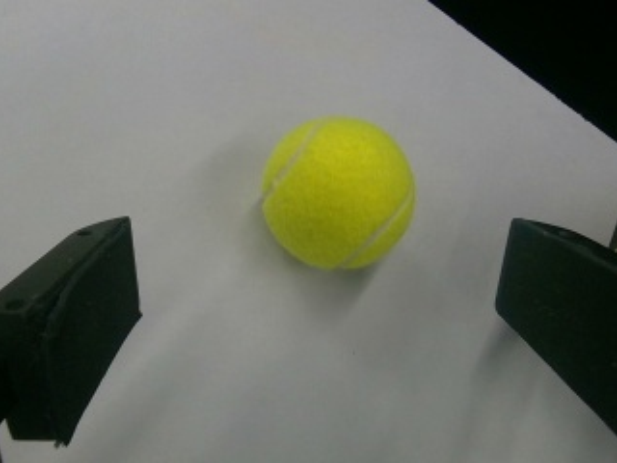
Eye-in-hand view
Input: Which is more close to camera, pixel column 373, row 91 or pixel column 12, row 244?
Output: Pixel column 12, row 244
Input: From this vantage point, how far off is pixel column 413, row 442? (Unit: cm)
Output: About 18.9 cm
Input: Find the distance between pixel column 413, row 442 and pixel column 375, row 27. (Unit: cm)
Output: About 25.9 cm
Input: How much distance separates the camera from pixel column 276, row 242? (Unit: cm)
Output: About 20.4 cm
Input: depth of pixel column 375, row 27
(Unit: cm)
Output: About 29.5 cm
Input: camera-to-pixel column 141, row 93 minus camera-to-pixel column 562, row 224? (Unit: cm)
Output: About -7.3 cm
